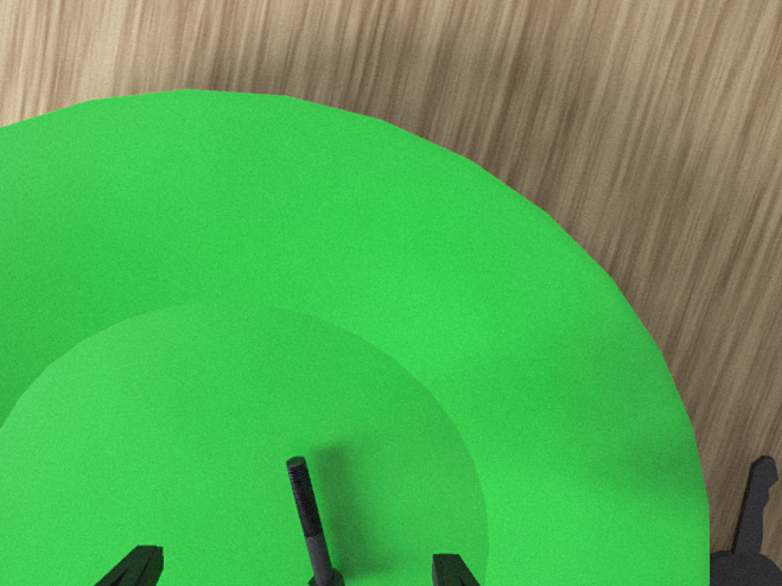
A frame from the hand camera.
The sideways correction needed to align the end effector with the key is 13.3 cm right.
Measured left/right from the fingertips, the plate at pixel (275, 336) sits 0.8 cm left.
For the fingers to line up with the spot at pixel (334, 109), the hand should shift 0.9 cm right.
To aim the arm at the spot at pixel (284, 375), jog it 0.6 cm left and 3.5 cm up.
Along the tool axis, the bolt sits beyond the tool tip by 2.7 cm.
